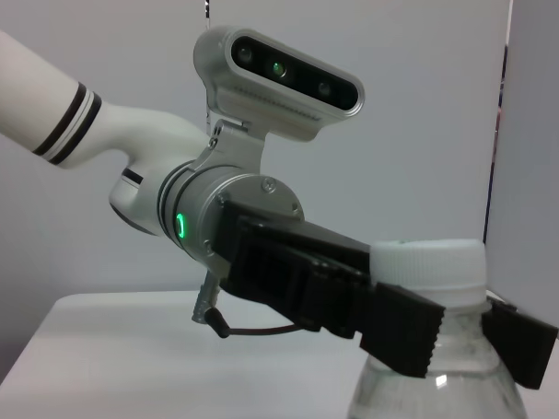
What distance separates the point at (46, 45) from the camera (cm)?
66.3 cm
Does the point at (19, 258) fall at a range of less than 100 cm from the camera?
yes
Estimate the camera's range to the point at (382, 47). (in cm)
73.0 cm
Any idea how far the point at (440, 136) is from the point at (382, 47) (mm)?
148 mm
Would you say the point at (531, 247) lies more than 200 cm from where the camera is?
no
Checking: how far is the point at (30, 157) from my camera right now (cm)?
68.8 cm
